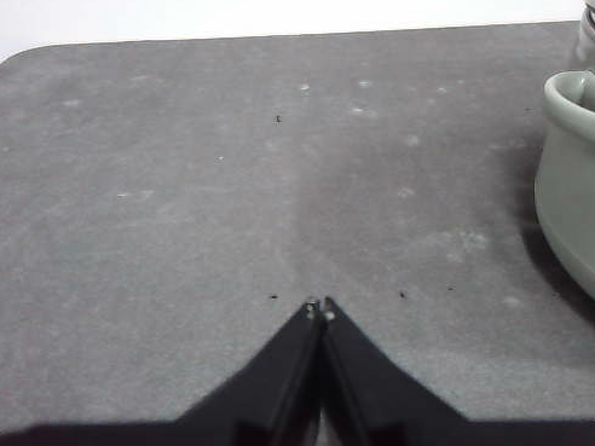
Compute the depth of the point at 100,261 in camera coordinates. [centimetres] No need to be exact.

~34 cm

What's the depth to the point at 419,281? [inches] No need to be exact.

~12 in

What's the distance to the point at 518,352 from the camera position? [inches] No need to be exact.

~11 in

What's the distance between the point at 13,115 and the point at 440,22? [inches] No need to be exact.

~21 in

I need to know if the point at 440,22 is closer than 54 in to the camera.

yes

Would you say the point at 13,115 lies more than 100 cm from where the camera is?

no

